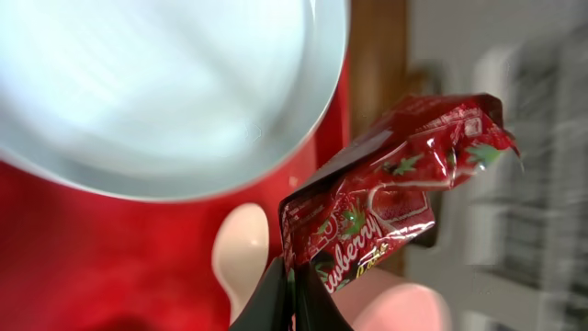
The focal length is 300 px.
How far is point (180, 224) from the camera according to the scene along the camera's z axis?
15.9cm

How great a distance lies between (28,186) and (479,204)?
25.7cm

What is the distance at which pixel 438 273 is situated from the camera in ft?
0.789

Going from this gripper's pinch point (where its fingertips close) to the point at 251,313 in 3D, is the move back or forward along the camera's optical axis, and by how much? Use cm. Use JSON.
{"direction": "back", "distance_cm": 3.4}

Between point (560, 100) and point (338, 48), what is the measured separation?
0.158m

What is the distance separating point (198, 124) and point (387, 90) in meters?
0.152

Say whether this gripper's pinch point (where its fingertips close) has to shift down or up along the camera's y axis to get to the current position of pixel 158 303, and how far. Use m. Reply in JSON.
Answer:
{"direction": "down", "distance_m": 0.039}

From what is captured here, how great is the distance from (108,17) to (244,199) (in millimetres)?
110

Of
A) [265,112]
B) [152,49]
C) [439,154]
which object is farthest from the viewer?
[265,112]

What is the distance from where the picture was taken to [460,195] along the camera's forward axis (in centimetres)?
21.8

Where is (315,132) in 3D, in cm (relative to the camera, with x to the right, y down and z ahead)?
(1.4, -2.2, 19.7)

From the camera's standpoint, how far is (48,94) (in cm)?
12.1

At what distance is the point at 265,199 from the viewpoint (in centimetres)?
18.4

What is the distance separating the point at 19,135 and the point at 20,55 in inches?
1.24

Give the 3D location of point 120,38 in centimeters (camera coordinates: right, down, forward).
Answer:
(-7.8, -5.8, 13.3)

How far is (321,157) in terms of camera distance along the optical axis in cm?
20.0

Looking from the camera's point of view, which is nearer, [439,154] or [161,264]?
[439,154]

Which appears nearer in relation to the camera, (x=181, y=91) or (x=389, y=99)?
(x=181, y=91)

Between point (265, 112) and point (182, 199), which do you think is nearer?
point (182, 199)

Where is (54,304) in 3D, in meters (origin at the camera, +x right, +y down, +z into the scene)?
(-0.108, 0.062, 0.133)

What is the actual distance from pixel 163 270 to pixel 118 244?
0.088 ft

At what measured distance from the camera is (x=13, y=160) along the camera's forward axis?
0.397 feet

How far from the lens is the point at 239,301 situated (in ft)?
0.581

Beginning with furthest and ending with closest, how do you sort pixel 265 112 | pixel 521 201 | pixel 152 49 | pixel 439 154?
1. pixel 521 201
2. pixel 265 112
3. pixel 152 49
4. pixel 439 154

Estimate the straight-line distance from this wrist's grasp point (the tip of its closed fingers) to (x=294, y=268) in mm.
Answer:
13

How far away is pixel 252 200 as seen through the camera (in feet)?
0.587

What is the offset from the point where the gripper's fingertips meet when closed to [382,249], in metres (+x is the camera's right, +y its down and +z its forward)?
(0.030, -0.007, 0.001)
